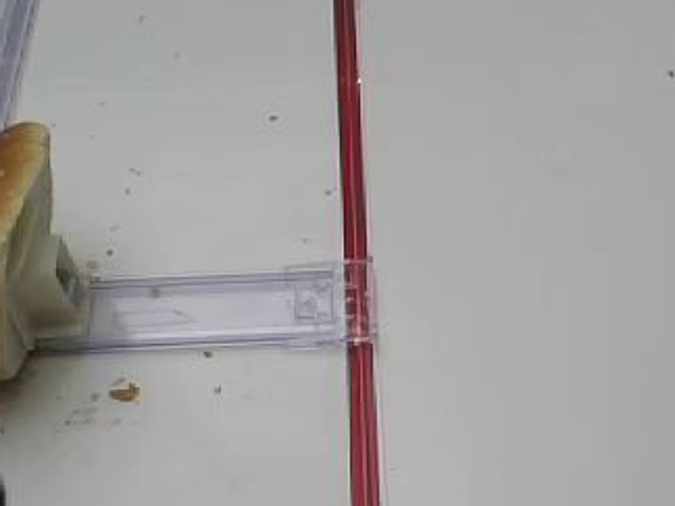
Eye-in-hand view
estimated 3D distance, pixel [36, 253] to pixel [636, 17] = 0.302 m
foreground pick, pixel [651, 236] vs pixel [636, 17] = Pixel [651, 236]
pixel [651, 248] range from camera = 0.399 m
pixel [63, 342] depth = 0.382 m
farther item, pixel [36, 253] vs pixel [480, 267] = Pixel [480, 267]
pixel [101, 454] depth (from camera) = 0.355 m
